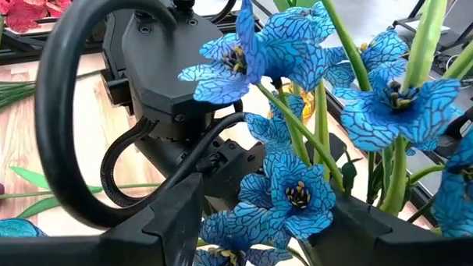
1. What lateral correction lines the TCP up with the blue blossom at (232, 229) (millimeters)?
left by 8 millimetres
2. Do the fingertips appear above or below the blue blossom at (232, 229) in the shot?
above
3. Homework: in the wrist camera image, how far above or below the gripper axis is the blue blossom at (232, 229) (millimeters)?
down by 12 millimetres
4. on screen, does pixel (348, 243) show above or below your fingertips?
below
